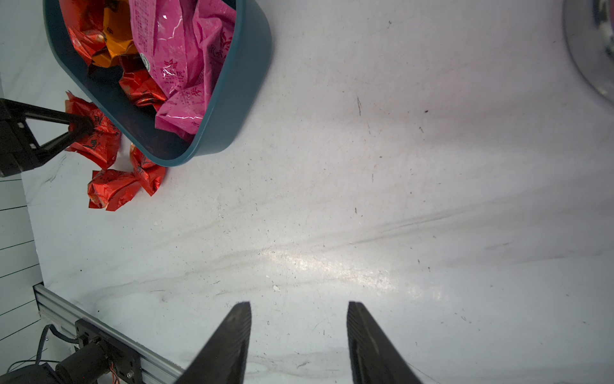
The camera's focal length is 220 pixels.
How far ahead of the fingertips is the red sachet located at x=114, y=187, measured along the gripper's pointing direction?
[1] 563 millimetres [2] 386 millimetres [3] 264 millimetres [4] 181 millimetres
[4] 181 millimetres

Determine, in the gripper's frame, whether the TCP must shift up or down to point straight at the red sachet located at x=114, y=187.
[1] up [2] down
[2] down

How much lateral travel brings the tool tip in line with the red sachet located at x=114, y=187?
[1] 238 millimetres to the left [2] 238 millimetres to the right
[1] 238 millimetres to the left

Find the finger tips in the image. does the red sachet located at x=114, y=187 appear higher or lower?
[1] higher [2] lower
[1] higher

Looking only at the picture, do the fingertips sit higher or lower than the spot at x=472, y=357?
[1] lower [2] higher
[2] higher

